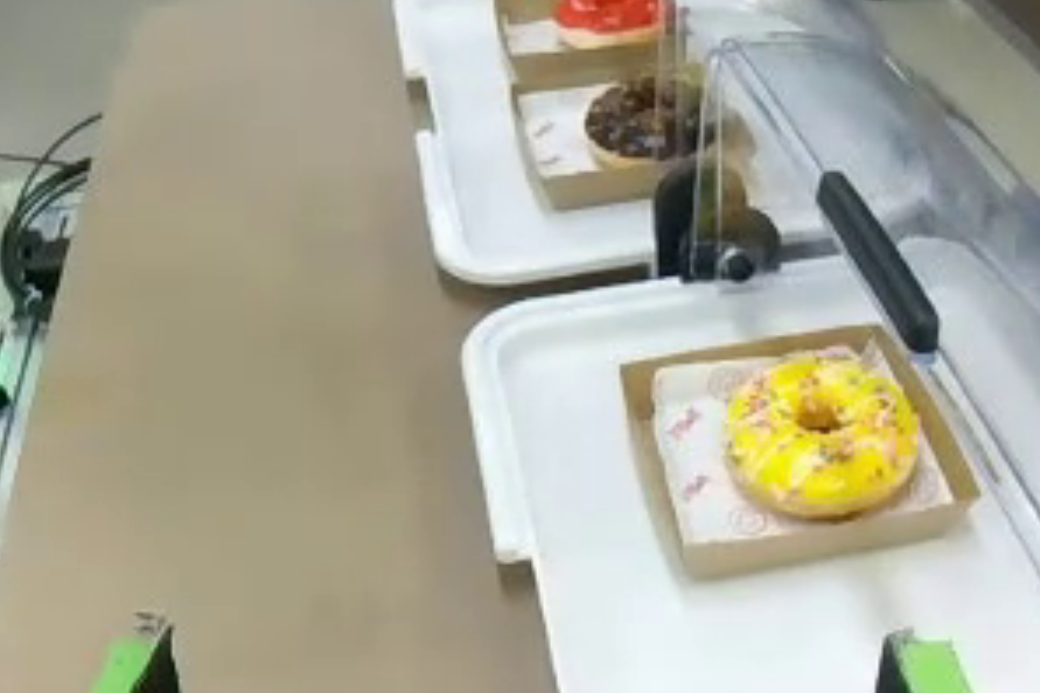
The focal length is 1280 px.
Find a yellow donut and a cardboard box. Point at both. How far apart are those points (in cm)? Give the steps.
Yellow donut: at (824, 435), depth: about 57.8 cm
Cardboard box: at (884, 530), depth: about 54.8 cm
Difference in the image plane: about 4.6 cm
Depth difference = 57.8 - 54.8 = 3.0 cm
Total distance = sqrt(difference in the image plane^2 + depth difference^2) = sqrt(4.6^2 + 3.0^2) = 5.5 cm
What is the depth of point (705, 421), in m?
0.62
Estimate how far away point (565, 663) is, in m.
0.52
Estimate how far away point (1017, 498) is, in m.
0.34
